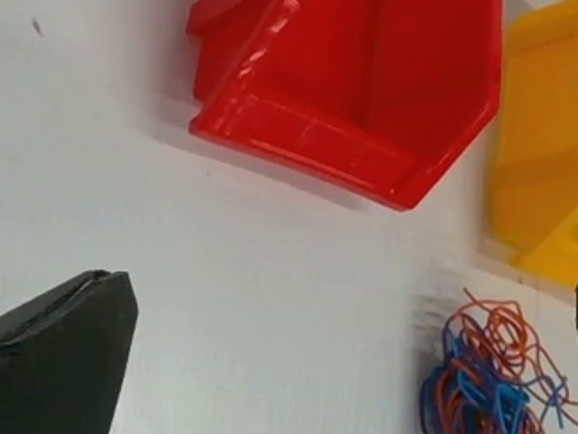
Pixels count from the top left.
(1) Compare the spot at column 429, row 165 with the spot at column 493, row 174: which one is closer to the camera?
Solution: The spot at column 429, row 165
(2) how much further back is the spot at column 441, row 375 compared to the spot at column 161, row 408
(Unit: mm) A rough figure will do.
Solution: 84 millimetres
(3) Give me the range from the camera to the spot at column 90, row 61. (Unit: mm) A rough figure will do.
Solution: 304 millimetres
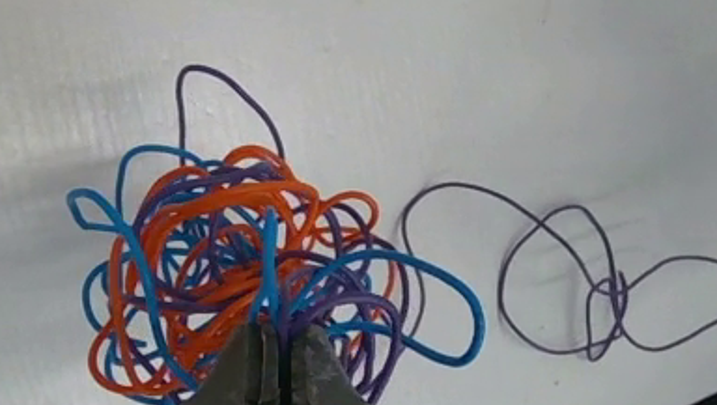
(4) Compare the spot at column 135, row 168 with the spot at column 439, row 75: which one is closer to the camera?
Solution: The spot at column 135, row 168
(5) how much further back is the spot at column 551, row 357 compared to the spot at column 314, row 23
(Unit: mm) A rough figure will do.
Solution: 69 millimetres
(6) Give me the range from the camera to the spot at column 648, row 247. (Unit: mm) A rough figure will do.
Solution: 409 millimetres
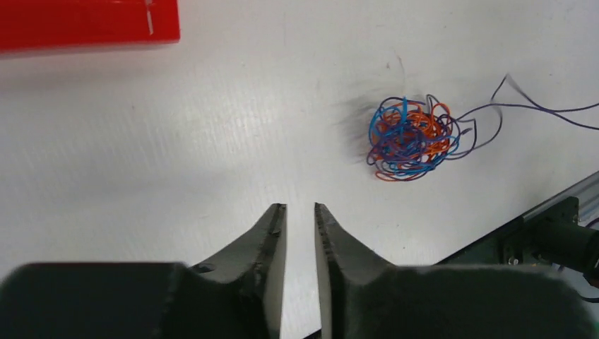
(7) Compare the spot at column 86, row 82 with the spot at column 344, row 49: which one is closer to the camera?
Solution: The spot at column 86, row 82
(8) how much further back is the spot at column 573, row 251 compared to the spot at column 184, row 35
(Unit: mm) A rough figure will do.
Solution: 193 millimetres
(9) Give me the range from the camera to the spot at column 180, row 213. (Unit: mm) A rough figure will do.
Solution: 227 millimetres
